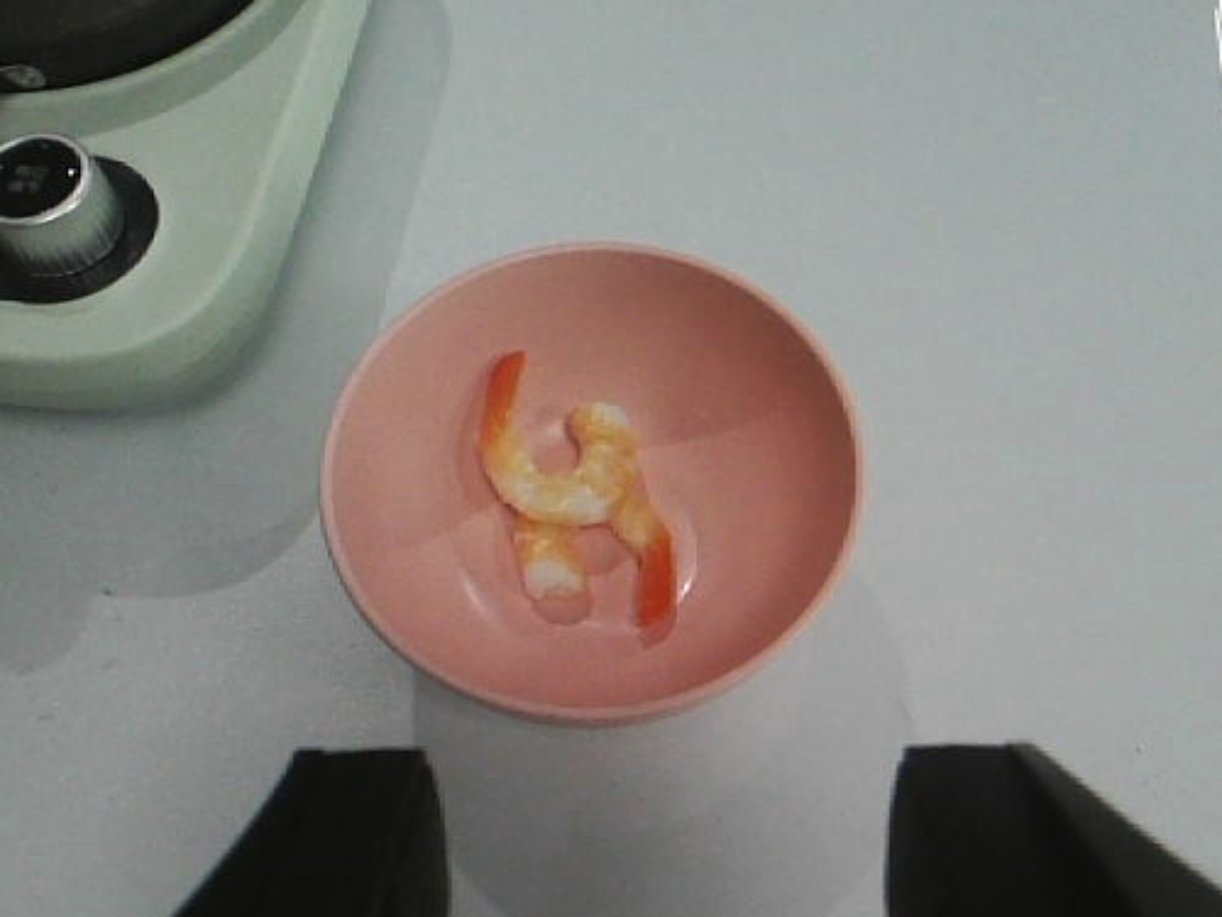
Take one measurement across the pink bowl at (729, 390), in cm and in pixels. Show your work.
Physical size: about 13.1 cm
Edge pixels: (323, 484), (861, 484)
Size in the image = 861 - 323 = 538 px
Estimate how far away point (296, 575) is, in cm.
35.1
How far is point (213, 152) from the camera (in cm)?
34.3
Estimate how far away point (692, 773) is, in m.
0.32
